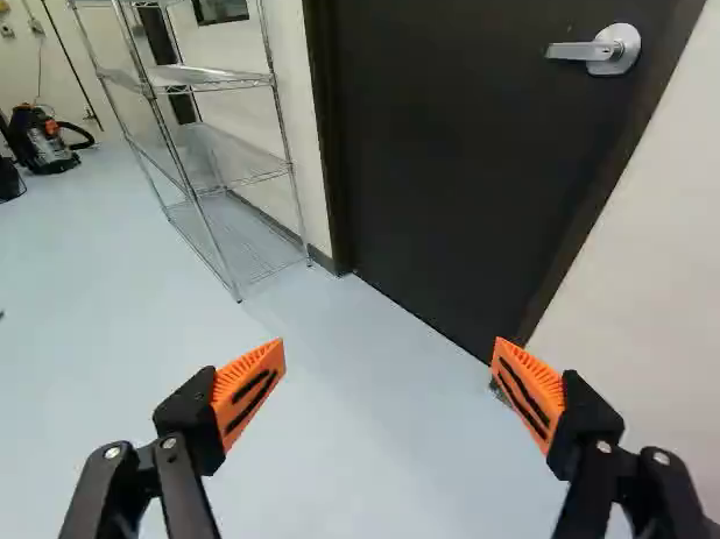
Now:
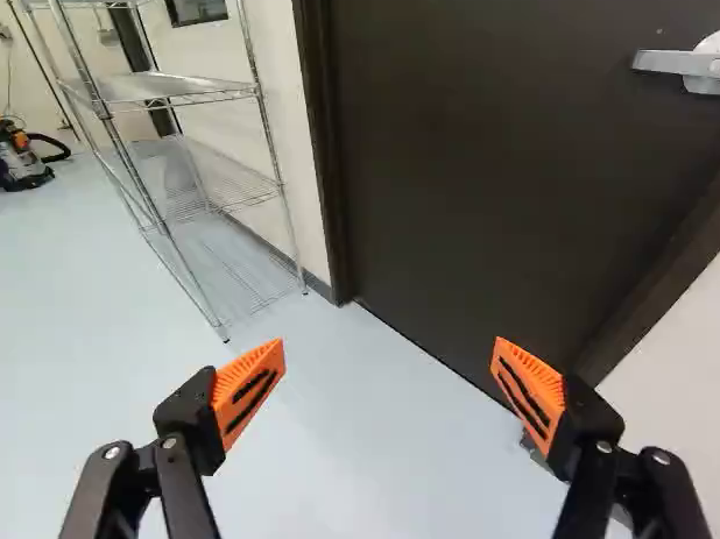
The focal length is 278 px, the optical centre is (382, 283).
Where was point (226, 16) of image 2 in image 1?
[247, 17]
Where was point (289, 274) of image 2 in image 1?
[295, 248]
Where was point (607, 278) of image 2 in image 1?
[547, 230]
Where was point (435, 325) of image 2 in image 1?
[420, 288]
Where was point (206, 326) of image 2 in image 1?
[222, 289]
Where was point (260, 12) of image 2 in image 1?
[275, 14]
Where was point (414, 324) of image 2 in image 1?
[403, 289]
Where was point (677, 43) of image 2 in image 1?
[579, 36]
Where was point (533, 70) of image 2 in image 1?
[483, 62]
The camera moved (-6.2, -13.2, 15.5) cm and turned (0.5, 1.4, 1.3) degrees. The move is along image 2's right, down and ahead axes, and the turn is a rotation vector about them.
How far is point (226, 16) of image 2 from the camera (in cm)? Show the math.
Match in image 1: (247, 17)
Lens distortion: too large to triangulate
Depth by eye ~ 85.8 cm
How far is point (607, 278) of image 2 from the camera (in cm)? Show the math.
Match in image 1: (547, 230)
Lens distortion: small
Without the rotation = (547, 230) rotated by (-0.5, -1.4, -1.3) degrees = (536, 230)
Parallax in x = 536 - 607 = -71 px
Pixels from centre = 536 - 382 = 154 px
Depth = (focal length * move right - pixels from centre * move ahead) / parallax = (278 * (-6.2) - 154 * 15.5) / (-71) = (-1723.6 - 2387) / (-71) = -4110.6 / (-71) = 57.9 cm
